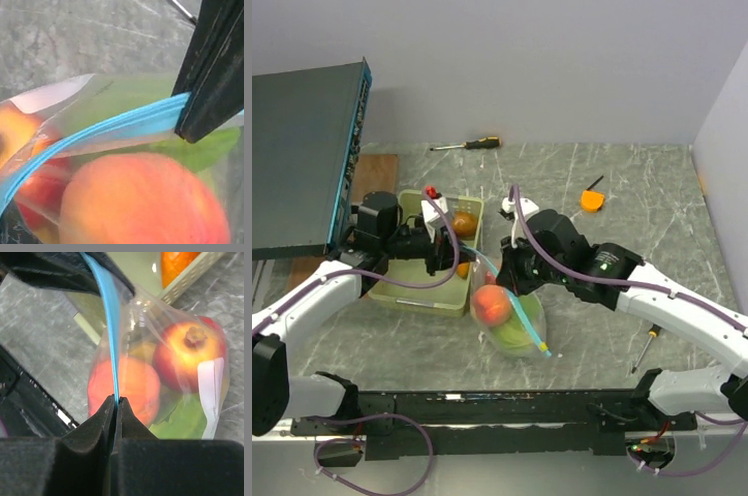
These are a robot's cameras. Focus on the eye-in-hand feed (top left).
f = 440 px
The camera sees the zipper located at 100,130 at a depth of 15.1 cm.
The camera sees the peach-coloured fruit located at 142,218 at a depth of 18.3 cm.
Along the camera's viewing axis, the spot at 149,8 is 50.8 cm out.
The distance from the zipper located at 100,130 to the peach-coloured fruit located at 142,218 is 5.1 cm.
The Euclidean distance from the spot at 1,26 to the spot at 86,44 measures 8.7 cm.
